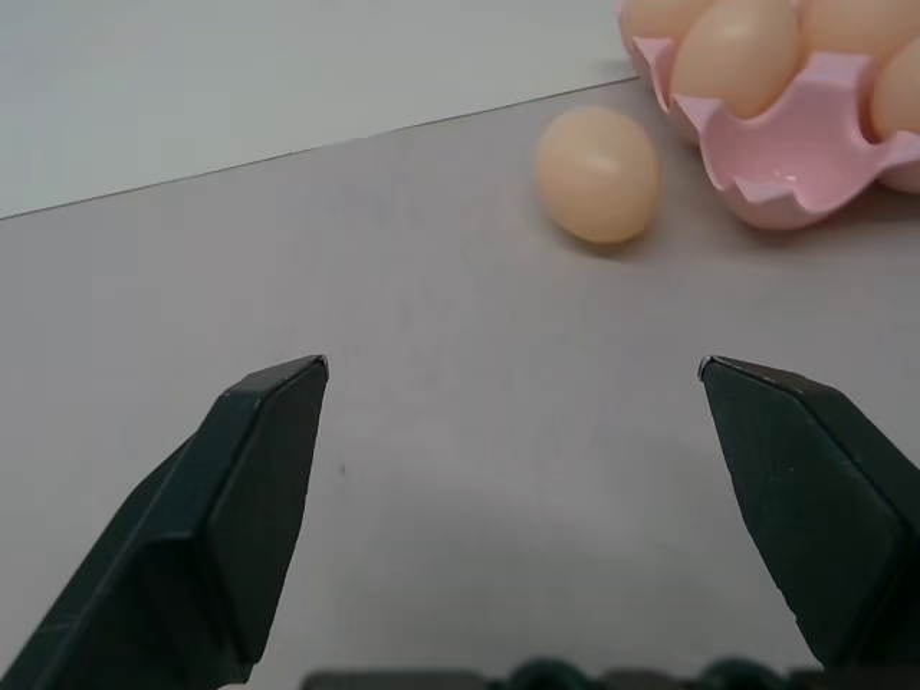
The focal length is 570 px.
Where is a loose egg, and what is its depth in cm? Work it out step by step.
Location: (598, 173)
Edges: (599, 107), (599, 245)
Apparent size = 245 - 107 = 138 px
Real size: about 4.3 cm
Depth = focal length * real size / apparent size = 570 * 4.3 / 138 = 17.8 cm
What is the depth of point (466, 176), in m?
0.220
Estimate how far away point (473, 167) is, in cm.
22.3
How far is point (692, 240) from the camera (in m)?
0.183
